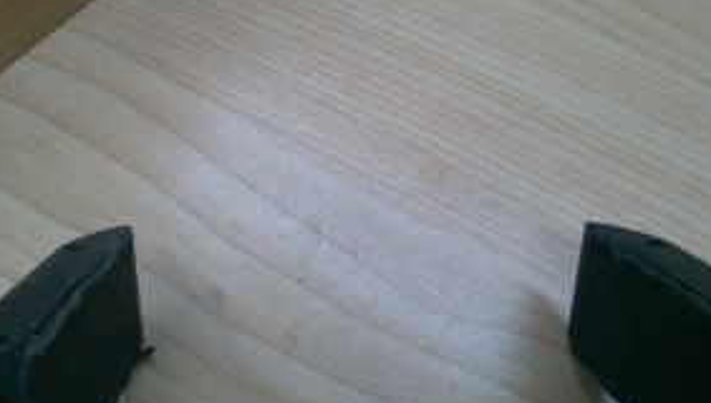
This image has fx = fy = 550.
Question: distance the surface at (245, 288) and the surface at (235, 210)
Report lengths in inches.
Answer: approximately 0.7 in

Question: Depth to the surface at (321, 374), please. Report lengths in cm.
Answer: approximately 9.7 cm

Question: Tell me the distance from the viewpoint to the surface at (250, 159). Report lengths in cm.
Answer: approximately 11.9 cm

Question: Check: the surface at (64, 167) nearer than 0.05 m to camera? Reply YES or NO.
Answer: NO

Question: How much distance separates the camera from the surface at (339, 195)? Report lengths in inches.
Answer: approximately 4.6 in

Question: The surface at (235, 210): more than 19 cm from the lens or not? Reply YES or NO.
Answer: NO

